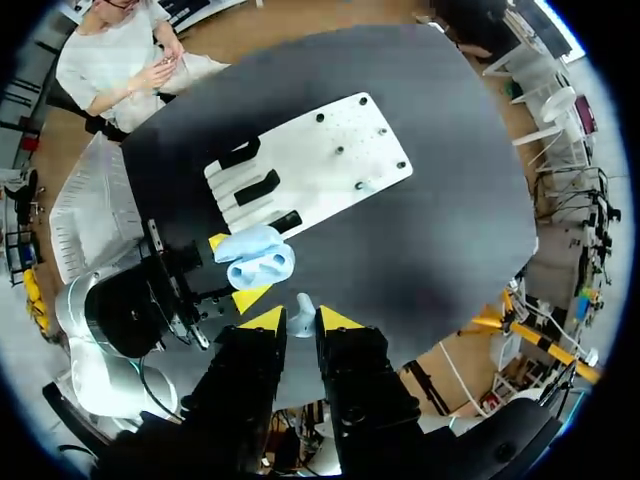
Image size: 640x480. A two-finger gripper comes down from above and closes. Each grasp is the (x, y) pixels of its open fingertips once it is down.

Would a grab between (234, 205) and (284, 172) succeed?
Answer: Yes

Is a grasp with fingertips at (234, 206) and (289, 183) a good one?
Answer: Yes

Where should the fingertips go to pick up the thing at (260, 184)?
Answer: [[235, 205], [284, 175]]

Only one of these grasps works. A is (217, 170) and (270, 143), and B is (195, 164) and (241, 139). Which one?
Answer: A

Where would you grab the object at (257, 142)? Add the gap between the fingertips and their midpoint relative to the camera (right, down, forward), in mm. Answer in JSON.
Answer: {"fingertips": [[237, 145], [248, 168]], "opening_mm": 42, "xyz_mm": [-96, -113, 287]}

